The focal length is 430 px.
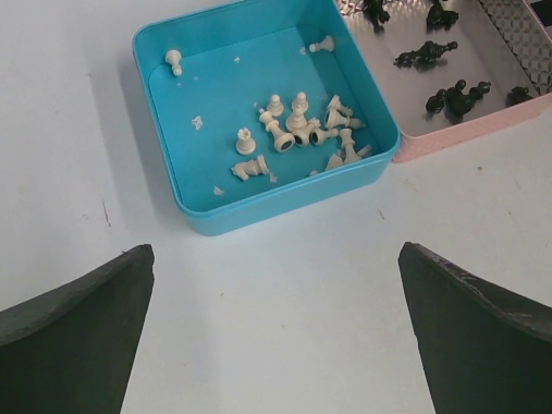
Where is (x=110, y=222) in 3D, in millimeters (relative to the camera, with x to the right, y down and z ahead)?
(-143, 13, 369)

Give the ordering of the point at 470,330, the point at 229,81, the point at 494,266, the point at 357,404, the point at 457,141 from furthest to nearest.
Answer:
the point at 229,81
the point at 457,141
the point at 494,266
the point at 357,404
the point at 470,330

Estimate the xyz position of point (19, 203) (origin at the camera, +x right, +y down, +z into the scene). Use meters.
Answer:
(-0.226, -0.003, 0.375)

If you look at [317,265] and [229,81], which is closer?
[317,265]

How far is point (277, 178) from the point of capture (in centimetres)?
37.7

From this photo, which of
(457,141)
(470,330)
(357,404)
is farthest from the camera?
(457,141)

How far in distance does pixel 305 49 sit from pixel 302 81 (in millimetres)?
37

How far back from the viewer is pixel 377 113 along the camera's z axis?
361 mm

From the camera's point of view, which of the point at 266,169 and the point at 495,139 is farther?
the point at 495,139

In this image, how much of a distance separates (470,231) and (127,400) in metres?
0.311

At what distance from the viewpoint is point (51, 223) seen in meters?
0.369

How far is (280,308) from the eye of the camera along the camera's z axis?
1.139 ft

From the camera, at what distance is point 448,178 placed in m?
0.383

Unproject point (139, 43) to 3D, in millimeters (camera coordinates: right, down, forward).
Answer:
(-120, -145, 372)

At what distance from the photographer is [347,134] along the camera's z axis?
0.381 meters

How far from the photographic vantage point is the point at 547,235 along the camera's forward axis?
0.366 m

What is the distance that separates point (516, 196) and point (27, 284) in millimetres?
428

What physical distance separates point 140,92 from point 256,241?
18.6 centimetres

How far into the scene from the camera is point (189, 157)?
0.384m

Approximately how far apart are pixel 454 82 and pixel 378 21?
10.1cm

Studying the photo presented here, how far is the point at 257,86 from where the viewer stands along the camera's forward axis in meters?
0.408

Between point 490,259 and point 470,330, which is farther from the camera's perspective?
point 490,259

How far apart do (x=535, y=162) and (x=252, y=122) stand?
0.872 feet
